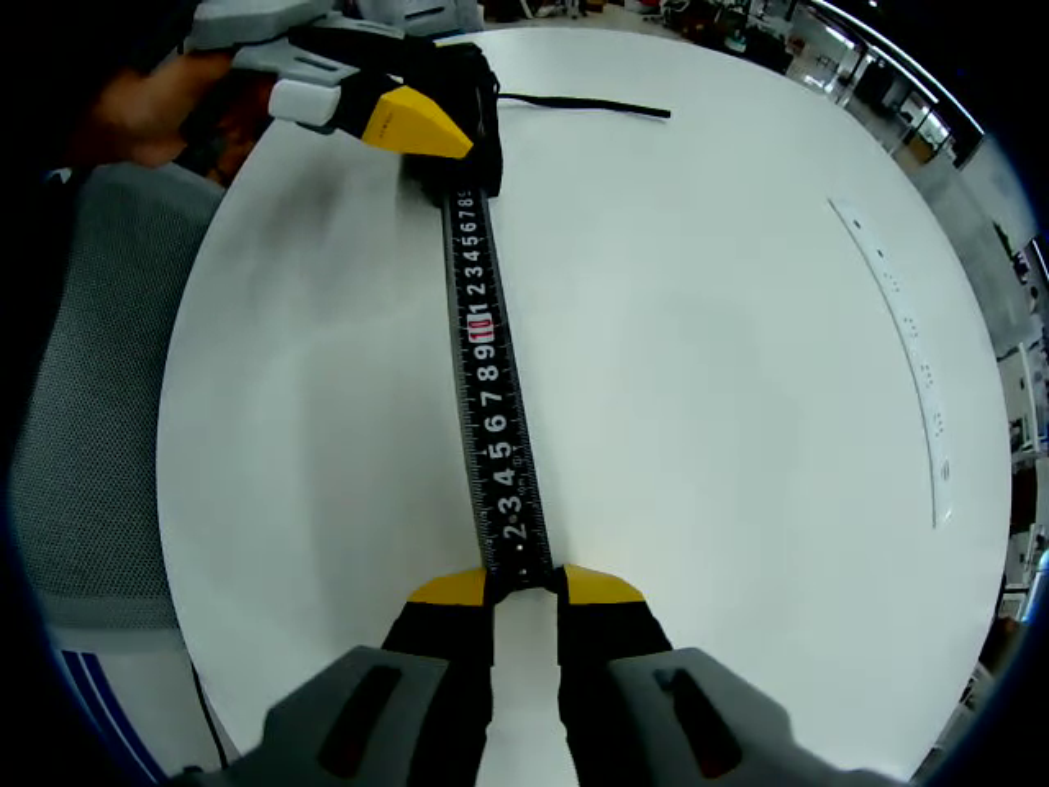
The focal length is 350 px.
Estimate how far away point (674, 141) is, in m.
0.187
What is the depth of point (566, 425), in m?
0.139
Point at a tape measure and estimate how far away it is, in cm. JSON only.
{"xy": [500, 468], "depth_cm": 11.7}
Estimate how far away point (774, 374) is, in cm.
14.1
